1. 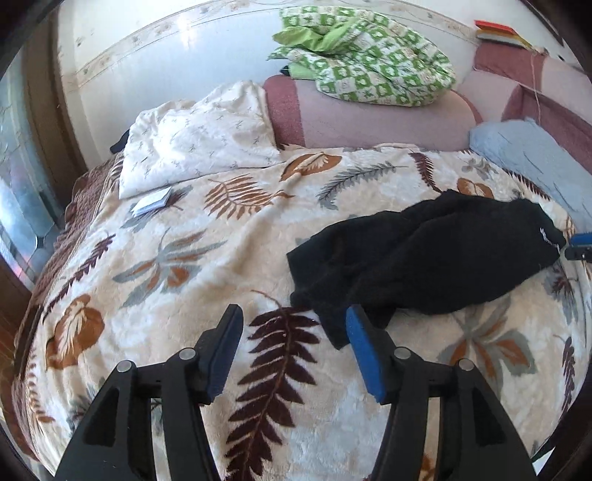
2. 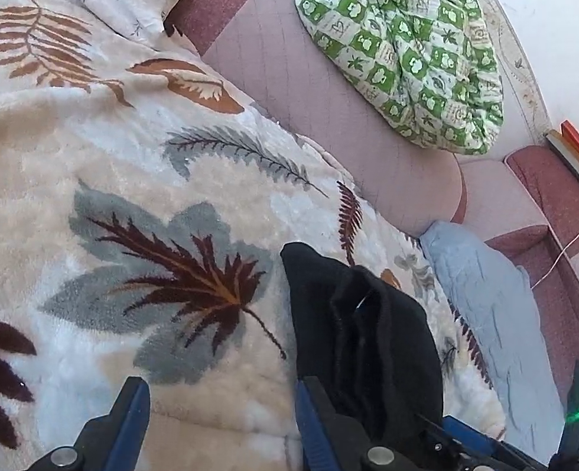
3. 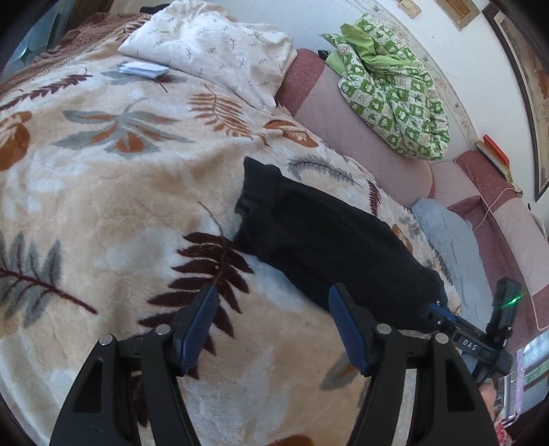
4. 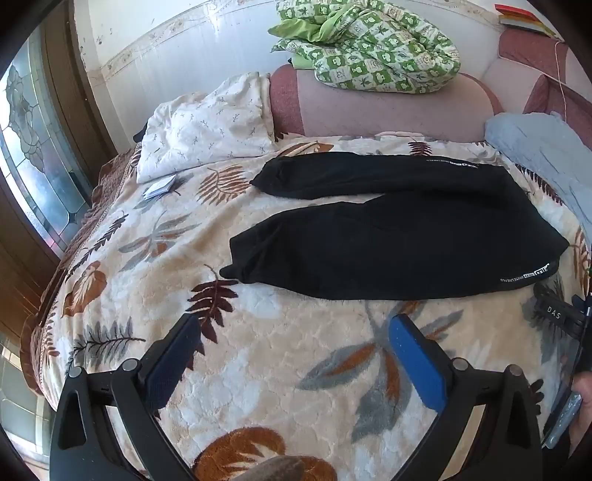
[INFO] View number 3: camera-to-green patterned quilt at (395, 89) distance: 43.4 cm
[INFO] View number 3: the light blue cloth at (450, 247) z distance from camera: 51.4 cm
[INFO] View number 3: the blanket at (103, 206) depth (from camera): 10.0 cm
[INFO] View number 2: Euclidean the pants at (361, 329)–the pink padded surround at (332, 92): 44.2 cm
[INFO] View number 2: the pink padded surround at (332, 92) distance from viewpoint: 55.7 cm
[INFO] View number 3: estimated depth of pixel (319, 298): 18.8 cm
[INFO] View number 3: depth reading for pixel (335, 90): 48.0 cm
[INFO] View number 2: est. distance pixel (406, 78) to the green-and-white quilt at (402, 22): 9.5 cm
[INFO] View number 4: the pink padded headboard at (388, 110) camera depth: 49.4 cm
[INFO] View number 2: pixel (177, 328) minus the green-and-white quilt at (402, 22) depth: -31.5 cm
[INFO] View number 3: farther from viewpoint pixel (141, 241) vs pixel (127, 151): pixel (127, 151)
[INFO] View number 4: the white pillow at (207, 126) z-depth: 47.0 cm
